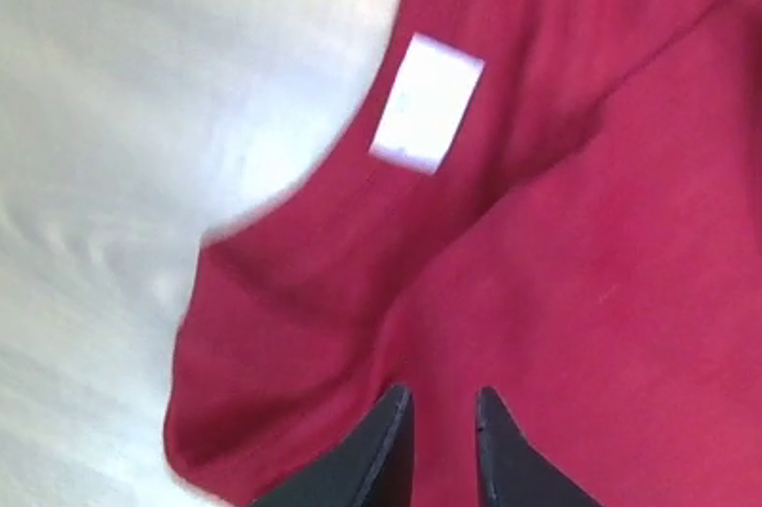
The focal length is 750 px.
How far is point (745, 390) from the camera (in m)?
0.22
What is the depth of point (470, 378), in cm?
21.0
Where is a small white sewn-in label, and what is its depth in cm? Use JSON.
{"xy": [436, 78], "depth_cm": 19.8}
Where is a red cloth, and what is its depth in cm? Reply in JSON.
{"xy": [743, 226], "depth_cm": 21.9}
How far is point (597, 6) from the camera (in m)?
0.20
